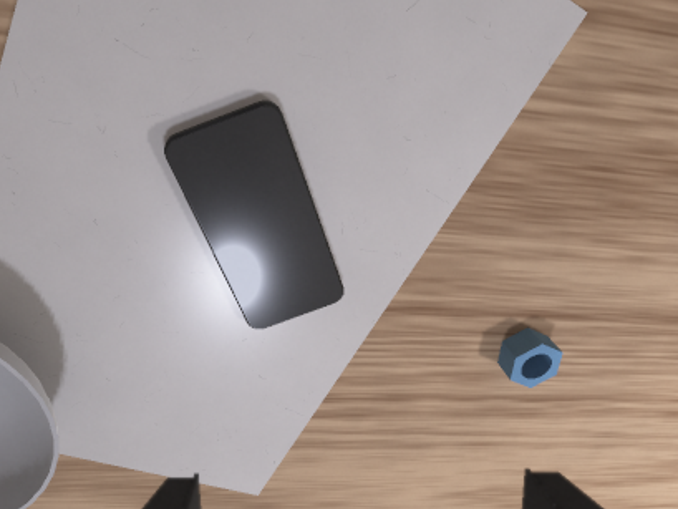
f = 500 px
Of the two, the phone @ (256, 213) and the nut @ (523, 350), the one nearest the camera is the phone.
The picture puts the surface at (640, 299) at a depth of 42.0 centimetres.
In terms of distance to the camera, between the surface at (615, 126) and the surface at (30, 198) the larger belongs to the surface at (615, 126).
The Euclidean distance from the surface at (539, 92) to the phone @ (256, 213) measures 18.8 centimetres.
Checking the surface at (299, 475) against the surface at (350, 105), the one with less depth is the surface at (350, 105).
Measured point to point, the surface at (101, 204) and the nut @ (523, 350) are 31.8 centimetres apart.
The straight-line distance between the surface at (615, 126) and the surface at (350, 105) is 17.7 centimetres.
